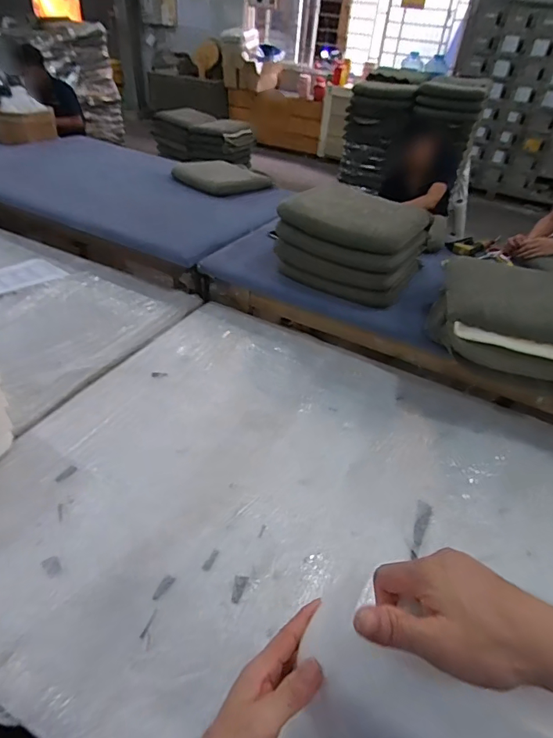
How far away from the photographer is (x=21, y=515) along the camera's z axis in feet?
2.987

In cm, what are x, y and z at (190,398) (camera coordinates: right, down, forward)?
(-24.3, 8.3, 123.5)

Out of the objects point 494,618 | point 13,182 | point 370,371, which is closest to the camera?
point 494,618

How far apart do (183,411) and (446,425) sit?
747 millimetres

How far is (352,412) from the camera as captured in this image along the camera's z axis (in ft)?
4.106

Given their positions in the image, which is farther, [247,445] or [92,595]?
[247,445]

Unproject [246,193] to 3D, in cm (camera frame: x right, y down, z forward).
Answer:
(-15.4, -88.8, 220.6)

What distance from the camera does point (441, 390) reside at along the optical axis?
1.391m

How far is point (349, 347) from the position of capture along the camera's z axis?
163.8cm

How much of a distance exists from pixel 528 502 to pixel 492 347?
39.6 centimetres

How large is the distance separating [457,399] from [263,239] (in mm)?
947

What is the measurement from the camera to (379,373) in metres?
1.419

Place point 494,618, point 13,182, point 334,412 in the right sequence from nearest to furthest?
1. point 494,618
2. point 334,412
3. point 13,182

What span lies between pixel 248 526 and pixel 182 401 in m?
0.425

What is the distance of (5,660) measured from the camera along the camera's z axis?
71.5 cm

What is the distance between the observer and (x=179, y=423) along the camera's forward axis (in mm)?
1157

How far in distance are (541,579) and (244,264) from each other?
1.286m

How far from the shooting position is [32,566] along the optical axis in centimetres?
82.9

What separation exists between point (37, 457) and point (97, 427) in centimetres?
15.1

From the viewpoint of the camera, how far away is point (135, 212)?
2089 mm

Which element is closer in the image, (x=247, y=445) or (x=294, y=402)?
(x=247, y=445)

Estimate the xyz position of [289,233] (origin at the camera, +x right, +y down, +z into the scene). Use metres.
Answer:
(0.044, -0.459, 1.484)

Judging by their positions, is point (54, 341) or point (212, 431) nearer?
point (212, 431)
